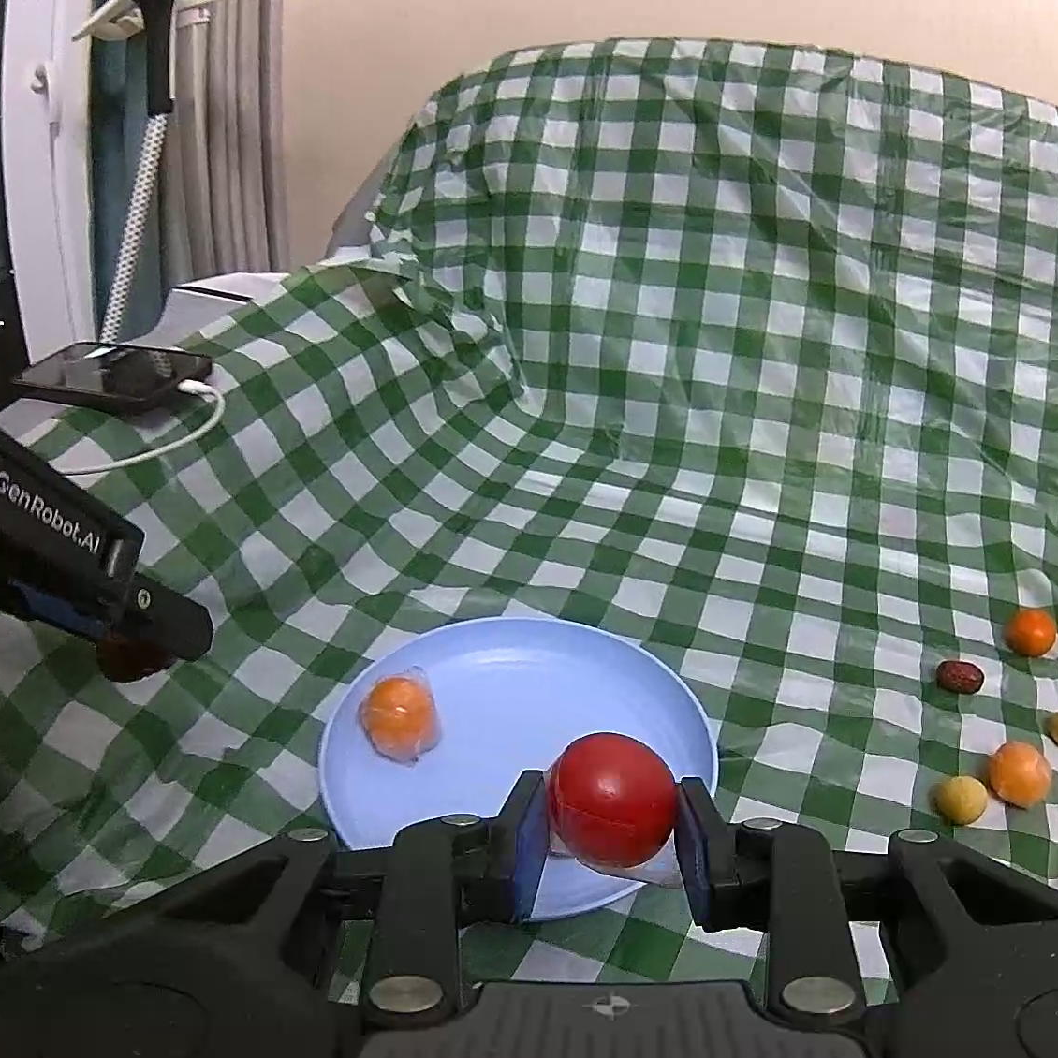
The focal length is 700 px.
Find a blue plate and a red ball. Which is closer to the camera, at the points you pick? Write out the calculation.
Blue plate: pixel (518, 686), depth: about 39.3 cm
Red ball: pixel (611, 796), depth: about 12.6 cm
Compare the depths: 12.6 < 39.3
Answer: red ball
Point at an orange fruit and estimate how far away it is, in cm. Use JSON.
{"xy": [1018, 771], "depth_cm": 33.8}
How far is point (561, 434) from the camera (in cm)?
64.2
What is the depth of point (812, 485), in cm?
58.2
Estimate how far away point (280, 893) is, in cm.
7.2
